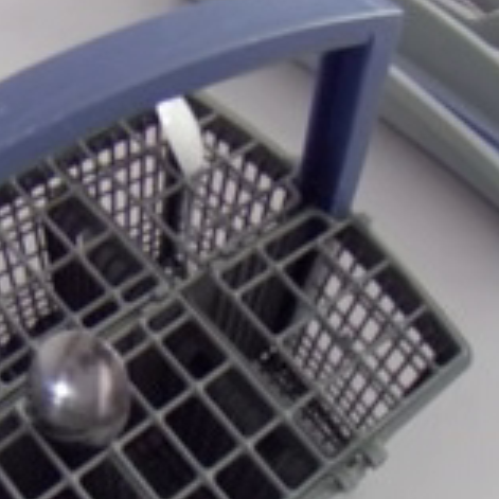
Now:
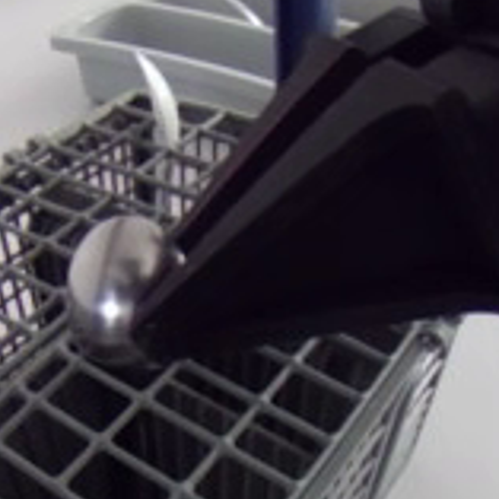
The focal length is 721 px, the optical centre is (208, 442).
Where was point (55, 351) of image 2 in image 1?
[12, 410]
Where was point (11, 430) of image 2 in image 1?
out of view
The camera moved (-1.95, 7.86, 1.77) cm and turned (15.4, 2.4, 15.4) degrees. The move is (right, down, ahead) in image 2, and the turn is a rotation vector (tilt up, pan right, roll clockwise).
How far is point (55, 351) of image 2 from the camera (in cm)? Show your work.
Match in image 1: (12, 410)
Lens distortion: too large to triangulate
Depth by eye ~ 16.7 cm
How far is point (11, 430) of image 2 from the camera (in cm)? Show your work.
Match in image 1: out of view, so can't triangulate
Depth by eye ~ 15.5 cm
